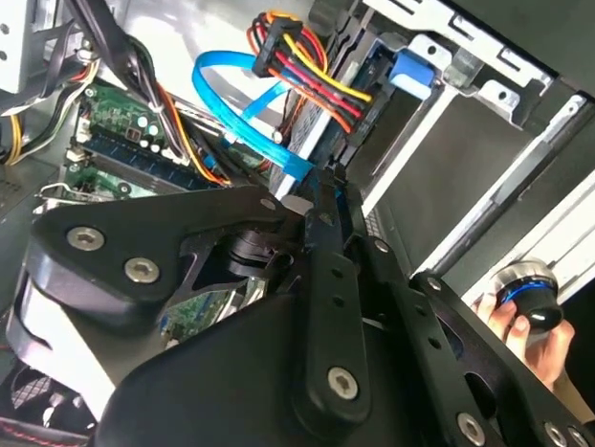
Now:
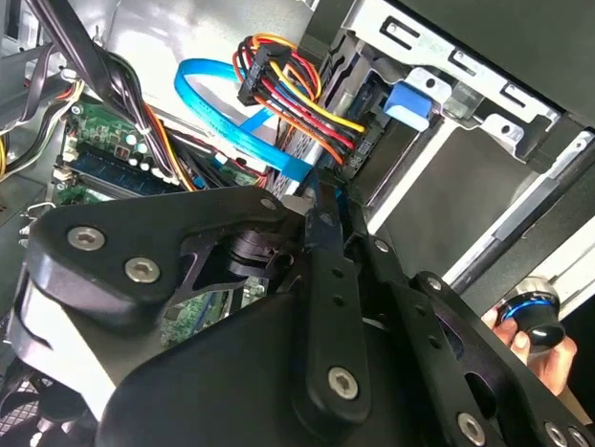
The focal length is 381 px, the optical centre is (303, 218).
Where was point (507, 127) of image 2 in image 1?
[504, 93]
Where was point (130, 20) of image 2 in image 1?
[144, 5]
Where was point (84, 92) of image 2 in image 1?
[97, 75]
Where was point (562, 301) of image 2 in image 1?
[561, 285]
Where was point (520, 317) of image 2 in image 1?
[519, 298]
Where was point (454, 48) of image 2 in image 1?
[454, 13]
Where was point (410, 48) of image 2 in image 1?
[413, 13]
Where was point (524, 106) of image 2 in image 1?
[519, 70]
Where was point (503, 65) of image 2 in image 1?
[499, 29]
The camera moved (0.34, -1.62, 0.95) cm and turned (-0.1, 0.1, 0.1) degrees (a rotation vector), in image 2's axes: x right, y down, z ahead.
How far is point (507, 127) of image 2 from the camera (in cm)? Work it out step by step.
Match in image 1: (504, 93)
Lens distortion: small
Corrected for the turn = (504, 93) rotated by (0.1, -0.1, -0.1) degrees = (503, 92)
Disparity in y = 92 - 127 = -35 px
Pixels from centre = 92 - 218 = -126 px
Depth = (focal length · move down - pixels from centre · move ahead) / disparity = (381 · (-1.62) - (-126) · 0.95) / (-35) = (-617.22 - (-119.7)) / (-35) = -497.52 / (-35) = 14.2 cm
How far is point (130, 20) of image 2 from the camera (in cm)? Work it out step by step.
Match in image 1: (144, 5)
Lens distortion: small
Corrected for the turn = (144, 5) rotated by (0.1, -0.1, -0.1) degrees = (143, 4)
Disparity in y = 4 - 20 = -16 px
Pixels from centre = 4 - 218 = -214 px
Depth = (focal length · move down - pixels from centre · move ahead) / disparity = (381 · (-1.62) - (-214) · 0.95) / (-16) = (-617.22 - (-203.3)) / (-16) = -413.92 / (-16) = 25.9 cm
